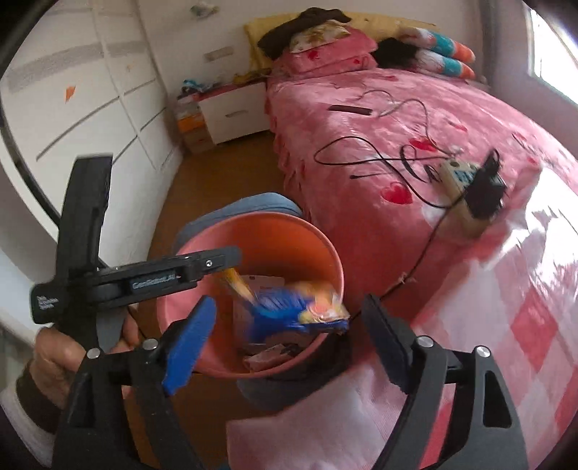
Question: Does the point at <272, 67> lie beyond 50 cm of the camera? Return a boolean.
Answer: True

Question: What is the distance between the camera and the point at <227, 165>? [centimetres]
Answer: The z-distance from the camera to the point at <227, 165> is 142.6 cm.

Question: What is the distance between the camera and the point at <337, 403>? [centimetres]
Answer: The distance between the lens and the point at <337, 403> is 7.8 cm.

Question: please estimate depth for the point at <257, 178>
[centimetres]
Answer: The camera sees the point at <257, 178> at a depth of 124.3 cm.

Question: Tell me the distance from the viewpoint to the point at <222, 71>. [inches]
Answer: The camera sees the point at <222, 71> at a depth of 55.7 in.

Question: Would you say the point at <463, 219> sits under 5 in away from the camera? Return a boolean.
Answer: False

